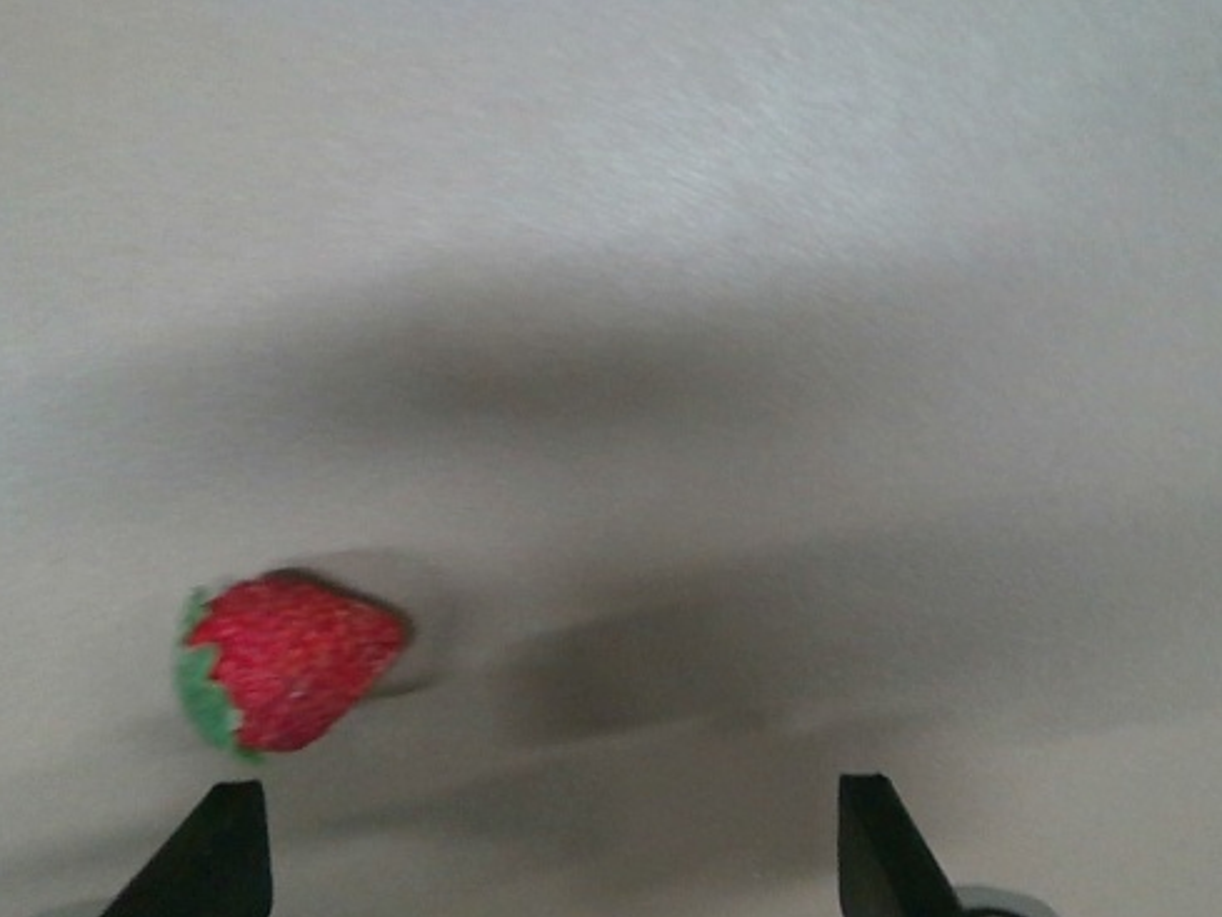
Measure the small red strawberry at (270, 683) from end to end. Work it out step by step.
Real size ≈ 3.2 cm
Edge pixels: (241, 753), (316, 578)
Apparent size = √((316 − 241)² + (753 − 578)²) = 190 px
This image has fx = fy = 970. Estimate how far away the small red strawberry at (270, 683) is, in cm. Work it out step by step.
Distance = focal length × real size ÷ apparent size = 970 × 3.2 ÷ 190 = 16.3 cm
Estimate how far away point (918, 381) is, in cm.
17.0
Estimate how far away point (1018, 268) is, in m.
0.17
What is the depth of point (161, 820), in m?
0.19
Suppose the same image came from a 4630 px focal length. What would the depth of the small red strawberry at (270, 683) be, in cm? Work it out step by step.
Distance = focal length × real size ÷ apparent size = 4630 × 3.2 ÷ 190 = 78.0 cm
